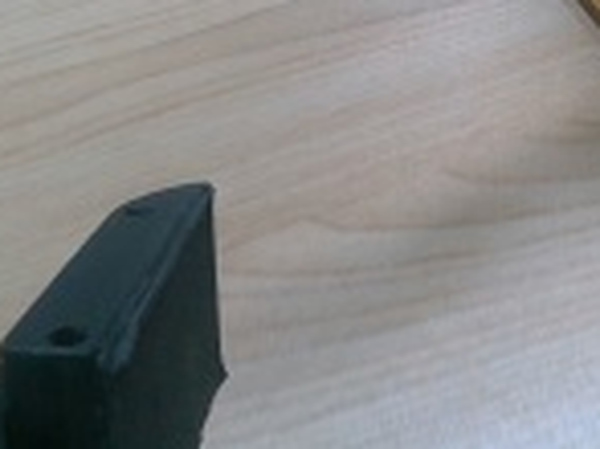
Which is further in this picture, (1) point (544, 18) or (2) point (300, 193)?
(1) point (544, 18)

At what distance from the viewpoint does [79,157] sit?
187 mm

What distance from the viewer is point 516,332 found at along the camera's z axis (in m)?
0.164

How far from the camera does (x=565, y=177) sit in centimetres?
18.2

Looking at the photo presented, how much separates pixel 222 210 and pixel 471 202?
5.1 cm

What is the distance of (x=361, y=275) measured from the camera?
0.172 meters

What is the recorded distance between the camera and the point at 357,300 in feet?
0.554

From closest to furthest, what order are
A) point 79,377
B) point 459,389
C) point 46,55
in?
point 79,377 < point 459,389 < point 46,55

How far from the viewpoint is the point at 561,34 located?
0.203 metres

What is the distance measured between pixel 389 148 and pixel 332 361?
1.94 inches

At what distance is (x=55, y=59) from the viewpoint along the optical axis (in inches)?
7.93

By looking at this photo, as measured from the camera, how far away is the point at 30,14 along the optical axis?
209mm

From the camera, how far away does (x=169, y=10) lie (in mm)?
209

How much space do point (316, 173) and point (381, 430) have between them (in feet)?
0.182

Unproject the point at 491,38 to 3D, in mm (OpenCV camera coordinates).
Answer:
(45, -44, 203)

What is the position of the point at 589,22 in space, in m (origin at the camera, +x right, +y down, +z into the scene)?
(0.070, -0.048, 0.205)

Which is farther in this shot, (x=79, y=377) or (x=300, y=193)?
(x=300, y=193)

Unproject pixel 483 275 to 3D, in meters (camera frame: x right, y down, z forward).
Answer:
(0.036, 0.010, 0.171)

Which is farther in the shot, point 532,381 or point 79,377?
point 532,381

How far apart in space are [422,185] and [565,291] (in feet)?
0.119

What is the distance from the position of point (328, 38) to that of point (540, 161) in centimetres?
5.7

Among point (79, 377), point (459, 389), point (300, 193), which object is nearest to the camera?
point (79, 377)

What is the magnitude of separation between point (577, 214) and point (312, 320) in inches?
2.32
